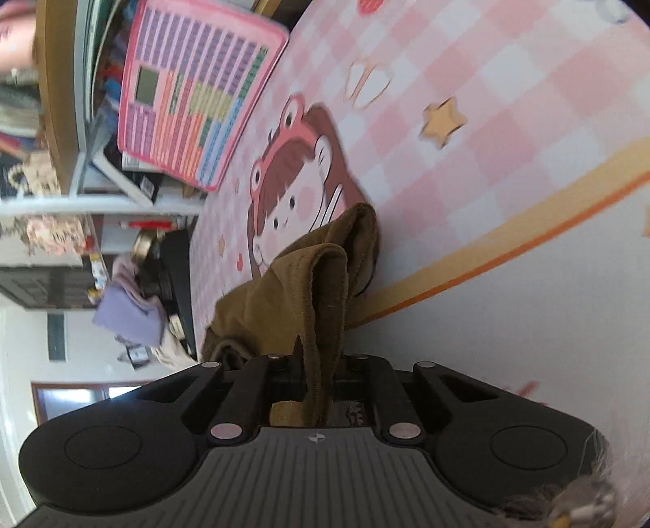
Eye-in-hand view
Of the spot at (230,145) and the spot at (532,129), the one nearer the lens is the spot at (532,129).
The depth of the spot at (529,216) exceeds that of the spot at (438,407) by 1.1 inches.
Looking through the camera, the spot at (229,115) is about 14.3 inches away.
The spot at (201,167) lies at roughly 17.7 inches from the camera.
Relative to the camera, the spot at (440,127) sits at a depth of 5.0 inches.
